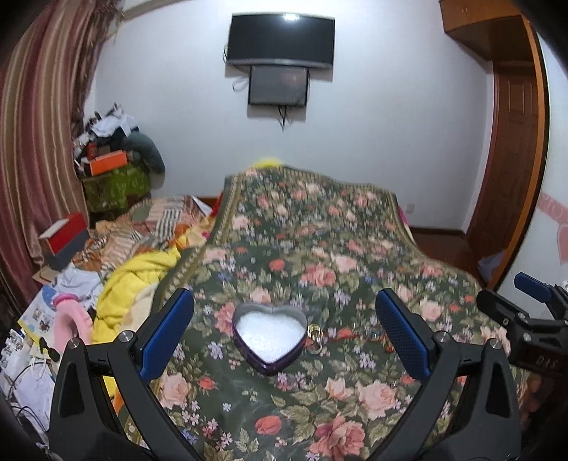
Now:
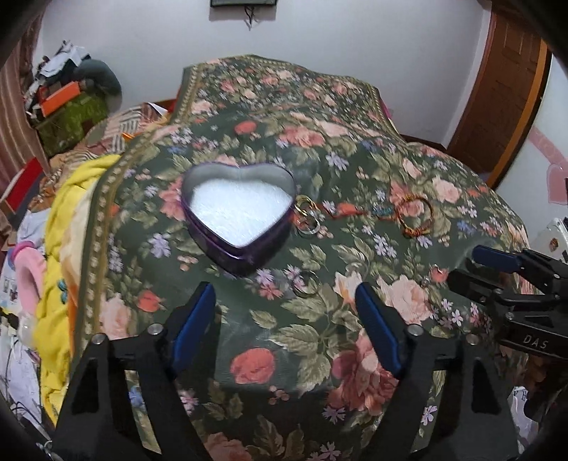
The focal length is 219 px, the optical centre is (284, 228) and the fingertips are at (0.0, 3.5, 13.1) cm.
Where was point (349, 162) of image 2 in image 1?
[351, 297]
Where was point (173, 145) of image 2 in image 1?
[221, 271]
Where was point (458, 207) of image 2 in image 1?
[437, 324]
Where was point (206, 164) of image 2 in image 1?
[248, 300]
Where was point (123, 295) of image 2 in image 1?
[184, 375]
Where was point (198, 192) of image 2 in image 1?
[243, 320]
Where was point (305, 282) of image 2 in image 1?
[307, 382]
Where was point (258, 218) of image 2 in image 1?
[282, 344]
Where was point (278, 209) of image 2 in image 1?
[295, 338]
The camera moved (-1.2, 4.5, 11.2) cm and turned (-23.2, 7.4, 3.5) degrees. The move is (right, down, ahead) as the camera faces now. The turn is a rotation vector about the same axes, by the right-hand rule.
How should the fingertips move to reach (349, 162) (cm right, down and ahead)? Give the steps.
In image 1: (351, 297)
Lens distortion: too large to triangulate
Depth by eye ~ 25.1 cm
Right of the camera ~ 7.9 cm
Down from the camera ~ -8.1 cm
Offset = (right, down, depth) - fingertips = (7.9, -8.1, 25.1) - (0.0, 3.5, 13.1) = (7.9, -11.6, 12.0) cm
Between the fingers? no
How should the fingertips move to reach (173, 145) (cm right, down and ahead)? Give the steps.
In image 1: (221, 271)
Lens distortion: too large to triangulate
Depth by eye ~ 25.2 cm
Right of the camera ~ -15.0 cm
Down from the camera ~ -11.2 cm
Offset = (right, down, depth) - fingertips = (-15.0, -11.2, 25.2) - (0.0, 3.5, 13.1) = (-15.0, -14.7, 12.1) cm
Between the fingers? no
